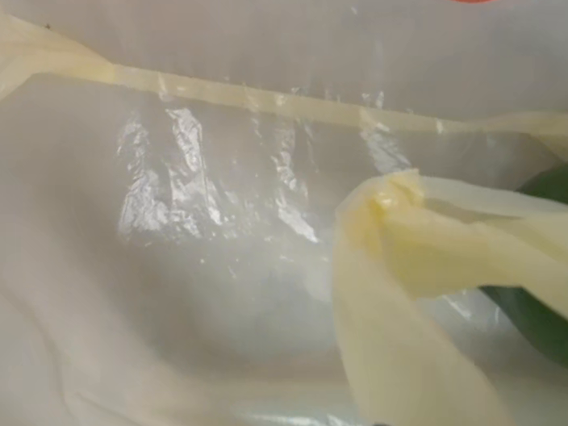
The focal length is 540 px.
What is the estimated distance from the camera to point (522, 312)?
219 millimetres

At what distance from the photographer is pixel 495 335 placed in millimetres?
234

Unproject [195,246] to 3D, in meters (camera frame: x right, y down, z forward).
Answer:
(-0.042, 0.014, 0.250)

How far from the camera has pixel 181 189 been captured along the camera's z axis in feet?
0.82

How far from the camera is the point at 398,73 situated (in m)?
0.24

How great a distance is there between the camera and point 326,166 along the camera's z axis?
0.24 meters

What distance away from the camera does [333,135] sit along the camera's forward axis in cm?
24.2

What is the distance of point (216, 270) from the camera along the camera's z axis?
0.815 ft

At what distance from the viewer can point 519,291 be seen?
0.21 metres

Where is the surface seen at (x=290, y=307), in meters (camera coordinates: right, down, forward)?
(0.000, 0.036, 0.243)

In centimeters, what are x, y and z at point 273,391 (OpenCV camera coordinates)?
(-0.8, 6.9, 24.3)

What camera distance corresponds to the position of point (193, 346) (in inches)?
9.86
